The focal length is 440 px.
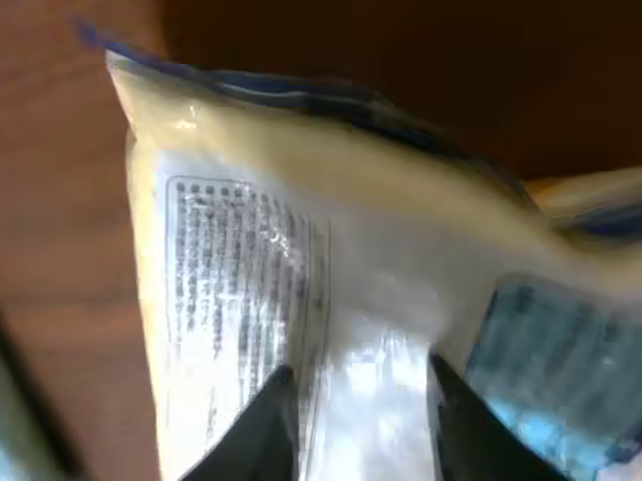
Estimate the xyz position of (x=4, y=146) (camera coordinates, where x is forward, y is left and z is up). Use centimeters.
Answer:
(12.8, 9.0, 2.7)

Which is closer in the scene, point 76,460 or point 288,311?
point 288,311

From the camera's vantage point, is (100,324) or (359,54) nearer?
(359,54)

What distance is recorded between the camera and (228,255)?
0.10m

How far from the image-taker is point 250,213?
96 millimetres

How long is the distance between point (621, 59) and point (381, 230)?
0.210 feet

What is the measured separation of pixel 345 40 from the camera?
0.10 metres

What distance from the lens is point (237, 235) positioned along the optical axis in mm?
97

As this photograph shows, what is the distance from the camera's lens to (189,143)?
0.09 meters

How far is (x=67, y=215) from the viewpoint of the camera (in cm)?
13.2

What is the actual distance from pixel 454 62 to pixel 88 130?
0.10 metres

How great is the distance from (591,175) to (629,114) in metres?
0.01

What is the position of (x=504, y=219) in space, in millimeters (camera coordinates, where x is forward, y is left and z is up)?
(91, -40, 4)

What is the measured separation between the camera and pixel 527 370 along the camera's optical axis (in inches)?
3.85

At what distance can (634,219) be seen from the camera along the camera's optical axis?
91 millimetres

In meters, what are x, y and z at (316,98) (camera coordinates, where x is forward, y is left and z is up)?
(0.104, 0.001, 0.034)

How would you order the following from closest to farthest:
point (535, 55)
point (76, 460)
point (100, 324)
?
1. point (535, 55)
2. point (100, 324)
3. point (76, 460)

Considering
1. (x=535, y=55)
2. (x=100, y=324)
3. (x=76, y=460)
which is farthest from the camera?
(x=76, y=460)

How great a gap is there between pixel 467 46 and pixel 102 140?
98mm

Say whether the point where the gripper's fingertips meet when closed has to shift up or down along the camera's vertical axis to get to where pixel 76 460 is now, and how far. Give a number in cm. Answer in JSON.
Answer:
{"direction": "down", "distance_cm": 4.9}

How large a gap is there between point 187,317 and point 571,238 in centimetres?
8.9

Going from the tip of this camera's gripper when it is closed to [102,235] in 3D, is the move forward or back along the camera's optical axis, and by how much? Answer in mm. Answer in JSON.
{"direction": "forward", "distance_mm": 38}

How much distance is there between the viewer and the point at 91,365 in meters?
0.15

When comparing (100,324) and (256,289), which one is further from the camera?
(100,324)

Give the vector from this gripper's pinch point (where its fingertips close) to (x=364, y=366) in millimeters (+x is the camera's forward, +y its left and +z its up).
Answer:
(10, -5, 4)

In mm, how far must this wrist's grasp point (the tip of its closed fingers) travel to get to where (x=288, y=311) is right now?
23
